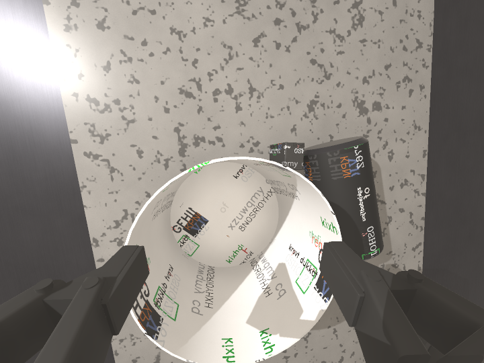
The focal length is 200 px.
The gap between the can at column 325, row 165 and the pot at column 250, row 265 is 2.6 cm.
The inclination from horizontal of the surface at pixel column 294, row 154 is 0 deg.
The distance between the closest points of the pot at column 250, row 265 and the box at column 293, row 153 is 0.8 cm.
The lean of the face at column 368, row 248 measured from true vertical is 86 deg.
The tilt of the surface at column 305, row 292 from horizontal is 89 deg.
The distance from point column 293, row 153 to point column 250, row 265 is 14.1 cm.
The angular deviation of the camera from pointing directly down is 12 deg.
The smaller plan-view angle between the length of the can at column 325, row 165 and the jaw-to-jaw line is 76 deg.
